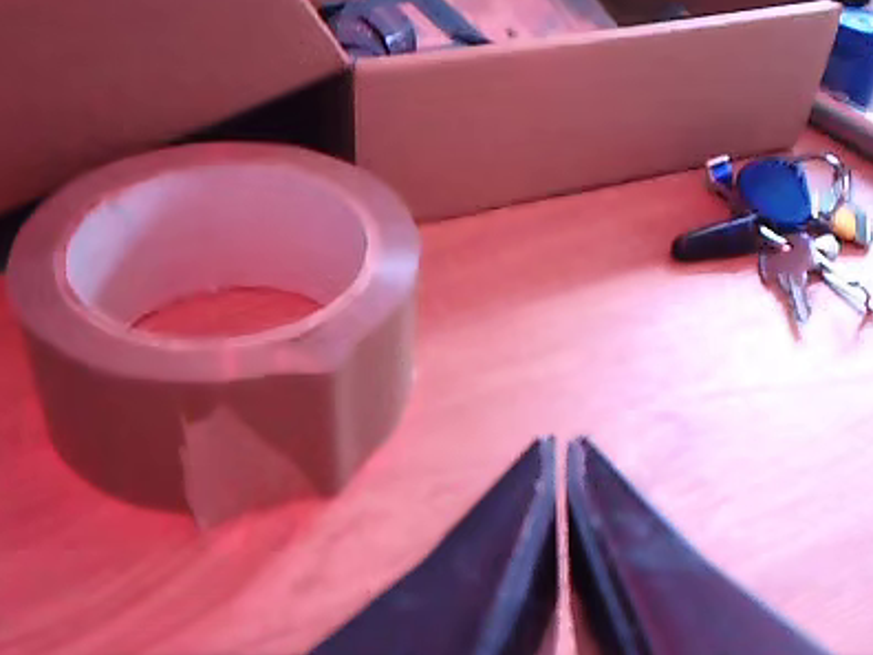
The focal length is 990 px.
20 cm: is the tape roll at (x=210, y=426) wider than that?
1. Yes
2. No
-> 2.
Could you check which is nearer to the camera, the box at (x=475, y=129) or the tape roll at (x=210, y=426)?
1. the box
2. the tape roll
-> 2.
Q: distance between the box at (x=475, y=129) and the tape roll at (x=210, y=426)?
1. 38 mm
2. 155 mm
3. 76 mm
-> 2.
